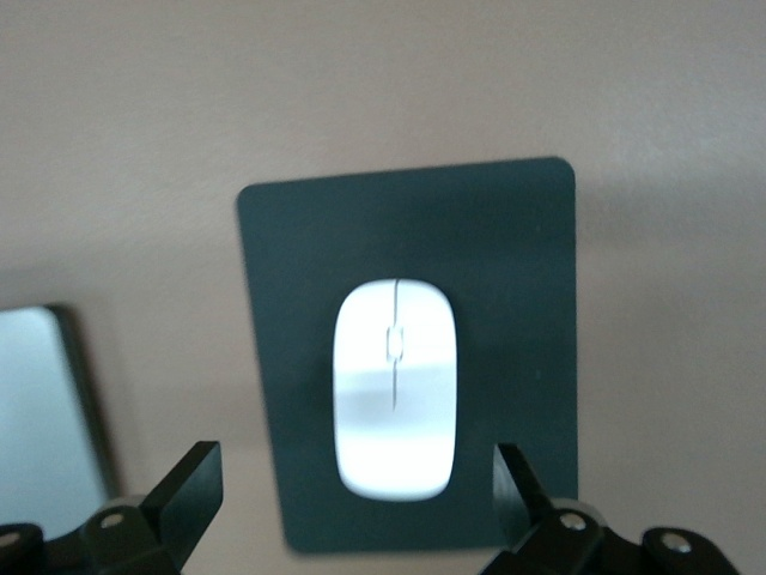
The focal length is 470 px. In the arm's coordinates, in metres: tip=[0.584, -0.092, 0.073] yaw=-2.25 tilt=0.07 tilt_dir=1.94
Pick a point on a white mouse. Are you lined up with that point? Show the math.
White mouse: at (394, 386)
Where the gripper would land: (368, 412)
Offset right in the image ≈ 0.012 m
Offset up in the image ≈ 0.012 m
Image right, in the arm's axes = (cos(yaw), sin(yaw)) = (cos(-2.25), sin(-2.25)) = (-0.628, -0.778)
Image up, in the arm's axes = (-sin(yaw), cos(yaw)) = (0.778, -0.628)
Move = offset right × image right + offset up × image up = 0.012 × (-0.628, -0.778) + 0.012 × (0.778, -0.628) = (0.002, -0.017) m
Goal = tip + move = (0.584, -0.092) + (0.002, -0.017) = (0.586, -0.109) m
Length of the move = √(0.002² + (-0.017)²) = 0.017 m
Lined up (within 0.02 m)? 0.017 < 0.02, so yes
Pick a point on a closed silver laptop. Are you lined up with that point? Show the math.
Closed silver laptop: at (42, 407)
Where the gripper would land: (368, 412)
Offset right in the image ≈ -0.171 m
Offset up in the image ≈ -0.005 m
Image right, in the arm's axes = (cos(yaw), sin(yaw)) = (cos(-2.25), sin(-2.25)) = (-0.628, -0.778)
Image up, in the arm's axes = (-sin(yaw), cos(yaw)) = (0.778, -0.628)
Move = offset right × image right + offset up × image up = -0.171 × (-0.628, -0.778) + (-0.005) × (0.778, -0.628) = (0.103, 0.136) m
Goal = tip + move = (0.584, -0.092) + (0.103, 0.136) = (0.687, 0.044) m
Length of the move = √(0.103² + 0.136²) = 0.171 m
Lined up (within 0.02 m)? 0.171 ≥ 0.02, so no
